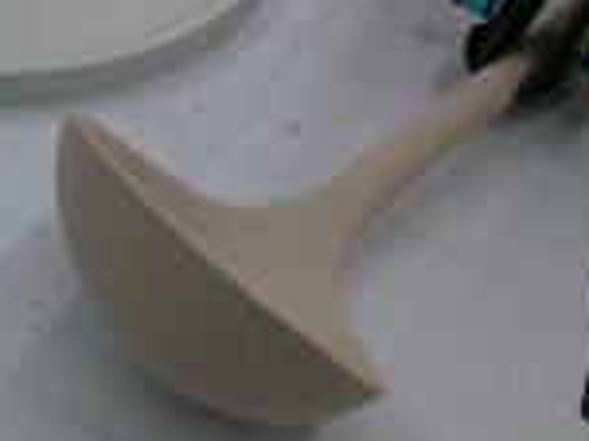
Of the point at column 536, row 103 and the point at column 146, row 282, the lower depth value goes to the point at column 146, row 282.
The ladle bowl at pixel column 208, row 298 is at a depth of 149 mm.
The point at column 13, row 360 has a depth from the camera of 192 mm.
Along the depth axis, the point at column 259, row 21 lies beyond the point at column 251, row 357 by 142 mm.
The scene depth at the point at column 551, row 251 is 252 mm.
The distance from the camera to the point at column 274, row 60 comes out to 287 mm.
